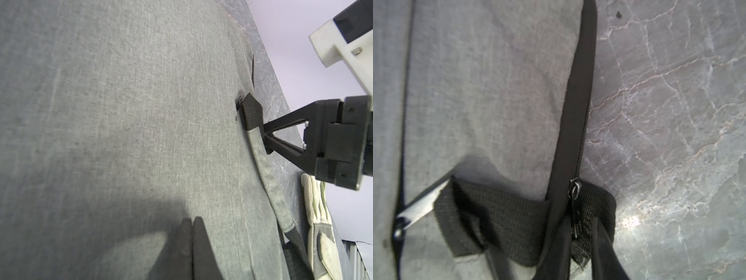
Query: In this image, is the grey laptop bag seen at <475, 96> less than 6cm from the tips of the fingers? Answer yes or no.
Result: no
